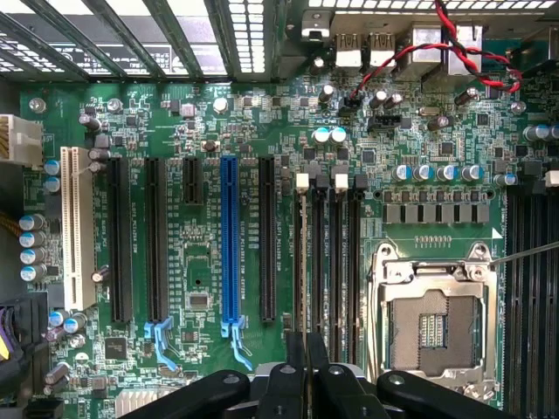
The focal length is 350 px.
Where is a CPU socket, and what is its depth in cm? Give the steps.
Position in the image: (438, 305)
Edge pixels: (380, 323), (495, 321)
Size in pixels = √((495 − 380)² + (323 − 321)²) = 115 px
True size ≈ 6.9 cm
Depth = focal length × true size / size in pixels = 350 × 6.9 / 115 = 21.0 cm
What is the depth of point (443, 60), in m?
0.169
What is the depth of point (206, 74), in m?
0.184
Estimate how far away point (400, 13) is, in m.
0.159
